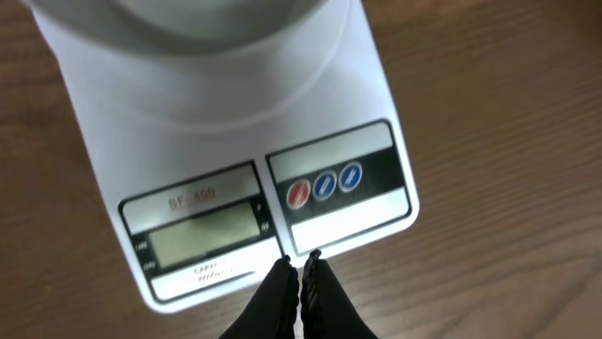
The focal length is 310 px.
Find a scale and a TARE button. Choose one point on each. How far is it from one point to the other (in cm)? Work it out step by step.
Scale: pixel (247, 153), depth ≈ 15.3 cm
TARE button: pixel (324, 184), depth ≈ 16.0 cm
Offset in the image plane ≈ 4.2 cm
Depth offset = 16.0 − 15.3 = 0.7 cm
Straight-line distance = √(offset in the image plane² + depth offset²) = √(4.2² + 0.7²) = 4.3 cm
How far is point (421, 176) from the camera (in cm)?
18.7
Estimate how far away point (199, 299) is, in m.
0.155
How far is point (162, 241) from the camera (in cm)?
15.0
